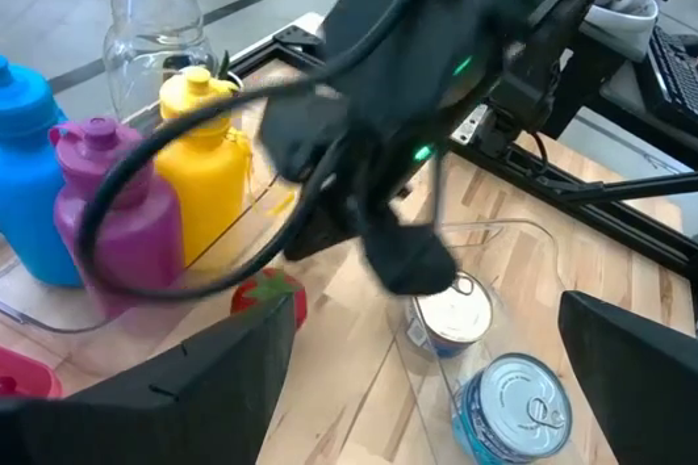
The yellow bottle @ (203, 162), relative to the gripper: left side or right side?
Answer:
left
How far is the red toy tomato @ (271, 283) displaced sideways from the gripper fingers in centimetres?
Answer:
left: 11.9
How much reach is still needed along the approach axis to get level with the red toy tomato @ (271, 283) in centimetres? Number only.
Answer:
24.5
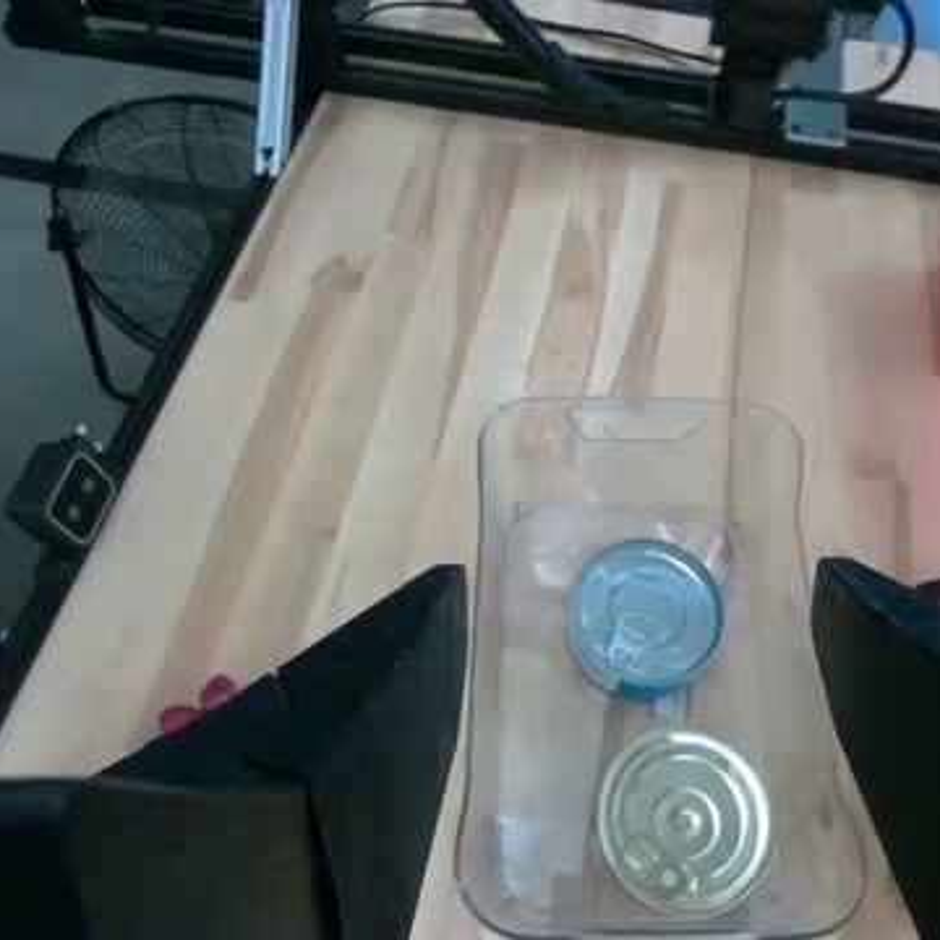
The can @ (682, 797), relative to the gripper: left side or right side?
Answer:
right
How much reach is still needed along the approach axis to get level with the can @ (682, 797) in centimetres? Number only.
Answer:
22.7
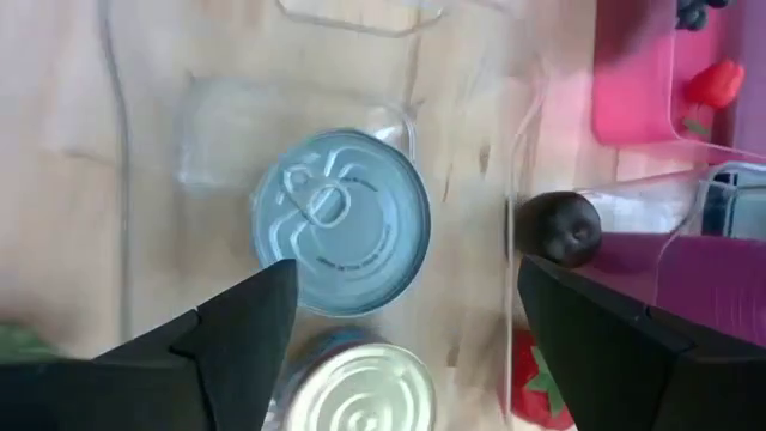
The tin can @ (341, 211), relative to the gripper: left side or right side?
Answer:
left
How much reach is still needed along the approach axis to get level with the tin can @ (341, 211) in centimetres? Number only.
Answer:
7.2
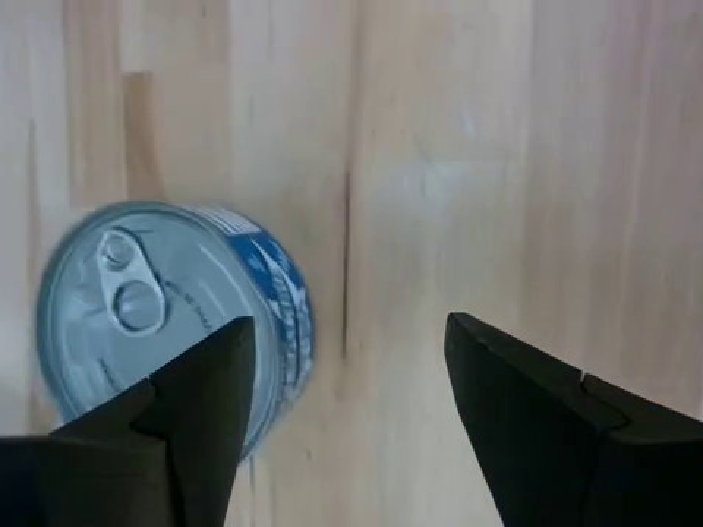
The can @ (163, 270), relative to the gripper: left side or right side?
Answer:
left
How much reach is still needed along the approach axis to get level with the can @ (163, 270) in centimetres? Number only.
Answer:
3.0
